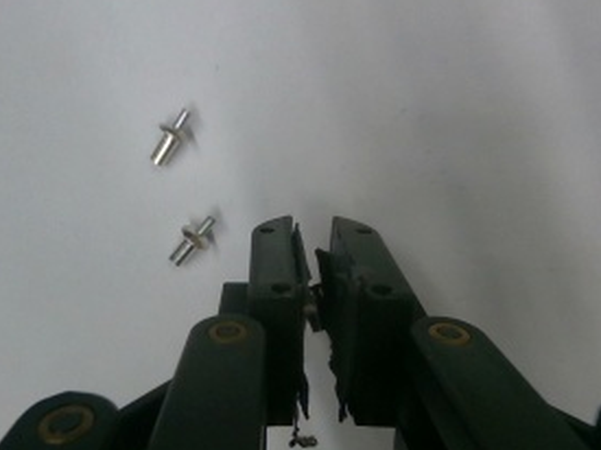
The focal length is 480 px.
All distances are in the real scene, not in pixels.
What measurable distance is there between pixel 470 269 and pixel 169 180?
9.0 centimetres

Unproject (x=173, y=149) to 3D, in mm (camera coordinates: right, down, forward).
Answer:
(-36, -21, 133)

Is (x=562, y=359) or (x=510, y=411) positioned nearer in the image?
(x=510, y=411)

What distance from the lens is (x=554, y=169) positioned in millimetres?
139

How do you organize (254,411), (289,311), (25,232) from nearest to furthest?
(254,411)
(289,311)
(25,232)

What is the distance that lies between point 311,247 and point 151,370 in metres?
0.058

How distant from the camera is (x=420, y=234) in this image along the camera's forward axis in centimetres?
13.8

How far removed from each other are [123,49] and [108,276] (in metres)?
0.066

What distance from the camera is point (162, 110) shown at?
0.440 ft

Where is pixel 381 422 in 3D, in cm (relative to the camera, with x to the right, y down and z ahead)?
(1.3, 3.3, 8.0)

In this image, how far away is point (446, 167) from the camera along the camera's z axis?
0.138 m

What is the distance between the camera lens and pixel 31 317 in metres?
0.133

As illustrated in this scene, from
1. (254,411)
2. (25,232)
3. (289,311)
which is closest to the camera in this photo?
(254,411)

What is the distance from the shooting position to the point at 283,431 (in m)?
0.137

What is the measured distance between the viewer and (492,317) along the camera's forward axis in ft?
0.455

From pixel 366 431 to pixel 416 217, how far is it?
0.063m

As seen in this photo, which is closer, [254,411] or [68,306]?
[254,411]

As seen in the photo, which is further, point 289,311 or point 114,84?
point 114,84

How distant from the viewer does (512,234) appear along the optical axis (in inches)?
5.47

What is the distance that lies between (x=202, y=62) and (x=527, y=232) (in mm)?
104

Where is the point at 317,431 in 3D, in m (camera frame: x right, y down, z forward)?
(0.005, 0.060, 0.137)

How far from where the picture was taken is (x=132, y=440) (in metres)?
0.059

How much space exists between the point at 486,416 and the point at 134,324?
105mm
